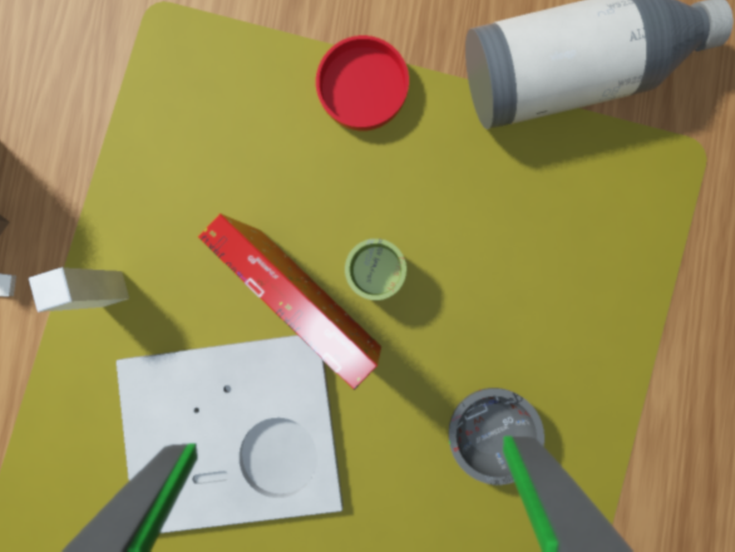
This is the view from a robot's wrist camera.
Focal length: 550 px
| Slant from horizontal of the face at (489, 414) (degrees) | 0° |
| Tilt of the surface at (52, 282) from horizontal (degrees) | 0° |
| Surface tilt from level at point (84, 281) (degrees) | 90° |
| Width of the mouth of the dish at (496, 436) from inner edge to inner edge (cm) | 5cm |
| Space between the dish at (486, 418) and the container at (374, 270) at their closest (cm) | 8cm |
